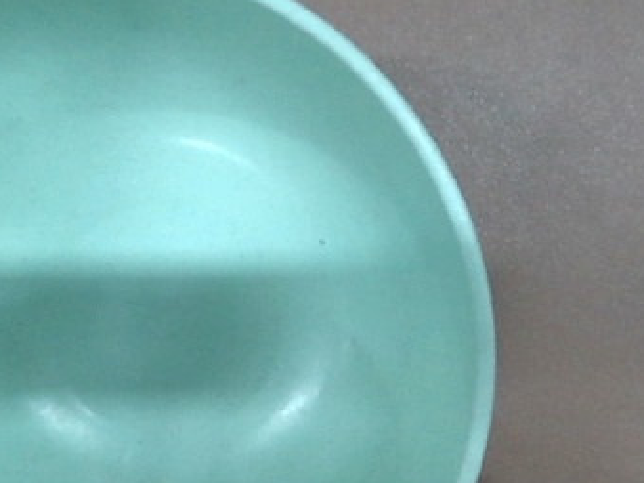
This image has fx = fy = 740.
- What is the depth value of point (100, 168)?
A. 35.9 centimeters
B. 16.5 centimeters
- B
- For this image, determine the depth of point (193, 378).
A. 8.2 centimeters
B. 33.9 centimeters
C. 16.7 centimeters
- C
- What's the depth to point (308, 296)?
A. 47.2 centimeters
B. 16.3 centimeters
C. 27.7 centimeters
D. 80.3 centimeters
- B
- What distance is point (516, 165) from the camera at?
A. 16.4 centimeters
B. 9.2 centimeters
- A
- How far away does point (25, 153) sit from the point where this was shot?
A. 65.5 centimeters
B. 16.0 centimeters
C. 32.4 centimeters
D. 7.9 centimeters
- B
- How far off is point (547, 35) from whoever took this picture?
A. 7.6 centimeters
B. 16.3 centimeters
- B
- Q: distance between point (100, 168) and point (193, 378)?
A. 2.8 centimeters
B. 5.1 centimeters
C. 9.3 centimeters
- B
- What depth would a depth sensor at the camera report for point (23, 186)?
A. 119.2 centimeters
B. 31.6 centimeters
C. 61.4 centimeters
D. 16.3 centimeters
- D
